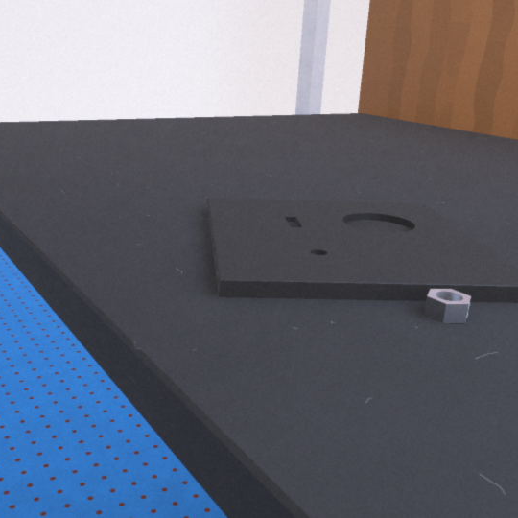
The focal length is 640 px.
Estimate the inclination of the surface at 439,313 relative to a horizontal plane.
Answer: ~89°
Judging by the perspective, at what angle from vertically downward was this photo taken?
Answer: ~71°
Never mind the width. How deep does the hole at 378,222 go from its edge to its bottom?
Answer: ~0.5 cm
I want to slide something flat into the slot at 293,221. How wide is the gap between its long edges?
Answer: ~0.8 cm
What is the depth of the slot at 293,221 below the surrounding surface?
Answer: ~0.4 cm
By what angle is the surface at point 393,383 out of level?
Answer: ~0°
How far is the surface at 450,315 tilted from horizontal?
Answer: ~90°
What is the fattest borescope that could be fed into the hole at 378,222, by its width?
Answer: ~4.9 cm
